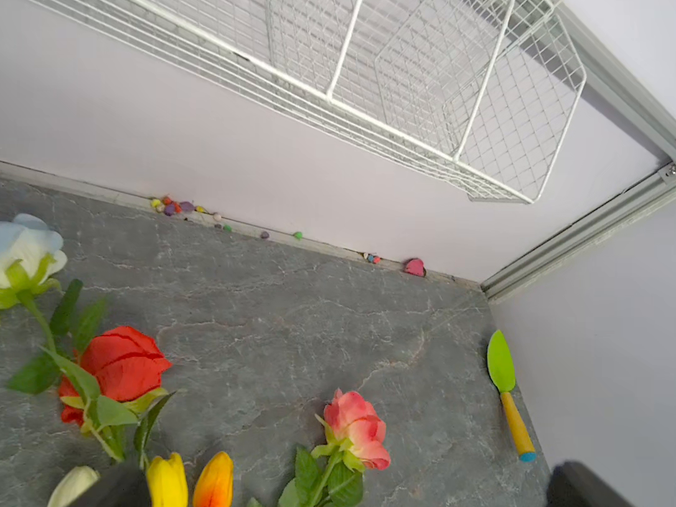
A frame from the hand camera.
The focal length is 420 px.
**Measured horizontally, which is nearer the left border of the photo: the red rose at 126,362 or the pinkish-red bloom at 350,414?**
The red rose

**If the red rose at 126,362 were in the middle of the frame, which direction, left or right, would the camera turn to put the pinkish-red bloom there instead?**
Right

